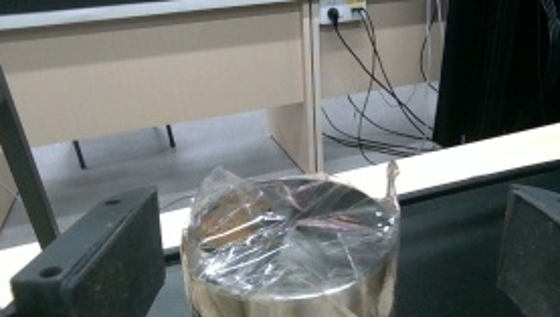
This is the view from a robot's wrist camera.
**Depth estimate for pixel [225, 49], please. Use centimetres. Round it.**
Approximately 148 centimetres.

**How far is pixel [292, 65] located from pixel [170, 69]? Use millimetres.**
Approximately 420 millimetres.

